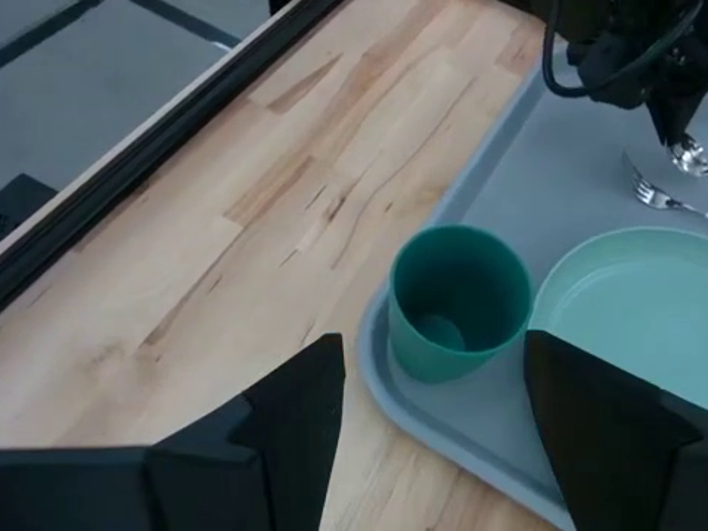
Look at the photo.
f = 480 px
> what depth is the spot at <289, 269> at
Maybe 0.373 metres.
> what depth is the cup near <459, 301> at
Maybe 0.328 metres.
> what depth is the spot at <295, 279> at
Maybe 0.369 metres.
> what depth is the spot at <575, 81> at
Maybe 0.476 metres.
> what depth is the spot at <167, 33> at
Maybe 1.787 metres.
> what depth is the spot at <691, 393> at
Maybe 0.330 metres.
